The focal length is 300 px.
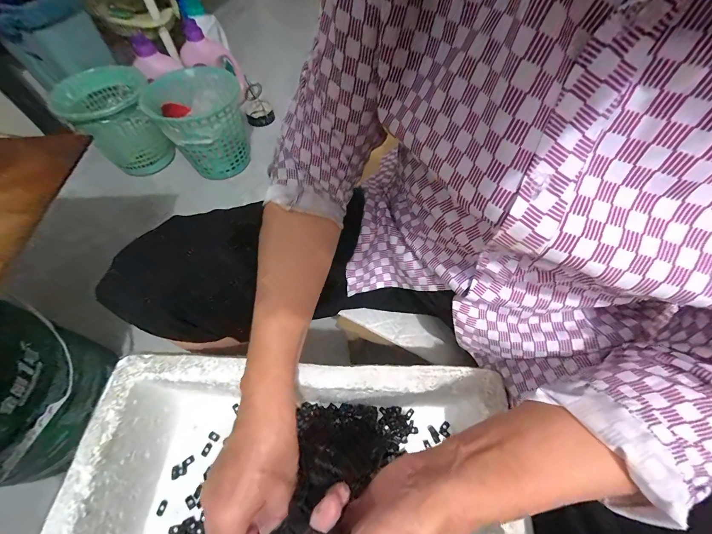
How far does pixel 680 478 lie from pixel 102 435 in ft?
1.521

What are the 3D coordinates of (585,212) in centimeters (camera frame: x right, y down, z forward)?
(12.6, -3.0, 16.6)

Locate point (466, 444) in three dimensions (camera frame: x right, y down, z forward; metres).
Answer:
(0.078, 0.125, 0.212)

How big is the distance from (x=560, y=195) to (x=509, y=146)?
0.040 metres

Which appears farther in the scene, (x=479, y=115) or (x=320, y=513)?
(x=320, y=513)

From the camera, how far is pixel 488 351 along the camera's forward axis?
0.337 metres

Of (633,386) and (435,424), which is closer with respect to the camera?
(633,386)

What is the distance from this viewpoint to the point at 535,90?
5.80 inches

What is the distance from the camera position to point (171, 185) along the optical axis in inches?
41.14

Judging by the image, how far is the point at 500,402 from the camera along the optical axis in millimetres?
312

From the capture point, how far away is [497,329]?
0.313 meters

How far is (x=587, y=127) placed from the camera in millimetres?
155

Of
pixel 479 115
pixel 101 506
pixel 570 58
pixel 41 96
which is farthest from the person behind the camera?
pixel 41 96

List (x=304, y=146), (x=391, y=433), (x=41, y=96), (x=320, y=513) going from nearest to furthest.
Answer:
(x=320, y=513)
(x=304, y=146)
(x=391, y=433)
(x=41, y=96)

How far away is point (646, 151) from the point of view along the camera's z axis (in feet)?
0.504

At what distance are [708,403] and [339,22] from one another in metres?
0.346

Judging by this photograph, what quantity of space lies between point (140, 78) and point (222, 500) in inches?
46.54

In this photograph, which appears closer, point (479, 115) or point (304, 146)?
point (479, 115)

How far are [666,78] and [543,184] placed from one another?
6.3cm

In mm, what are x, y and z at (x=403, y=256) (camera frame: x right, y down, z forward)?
(56, -12, 353)

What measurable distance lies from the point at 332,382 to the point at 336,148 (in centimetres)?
24.1

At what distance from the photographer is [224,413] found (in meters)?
0.413

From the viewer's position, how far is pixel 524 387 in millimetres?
309
